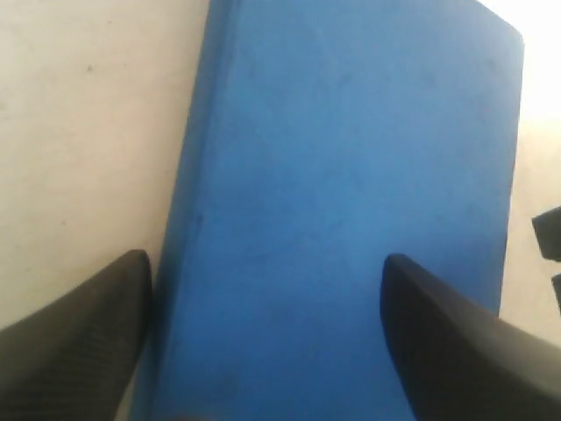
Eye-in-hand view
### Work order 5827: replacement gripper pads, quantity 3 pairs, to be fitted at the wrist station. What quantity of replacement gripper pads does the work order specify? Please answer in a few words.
3 pairs

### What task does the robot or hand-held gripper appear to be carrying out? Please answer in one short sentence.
The gripper appears to be reaching for or handling a flat blue object.

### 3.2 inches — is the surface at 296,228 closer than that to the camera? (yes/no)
no

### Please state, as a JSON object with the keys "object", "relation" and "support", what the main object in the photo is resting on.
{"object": "blue rectangular object", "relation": "on", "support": "light-coloured surface"}

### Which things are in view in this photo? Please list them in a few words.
A blue book-like object, dark gripper fingers, a pale surface, and a dark item at the right edge.

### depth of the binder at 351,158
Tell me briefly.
5.5 inches or so.

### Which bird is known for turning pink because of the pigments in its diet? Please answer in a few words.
The flamingo

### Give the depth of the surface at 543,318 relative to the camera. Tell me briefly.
Estimated at 9.3 inches.

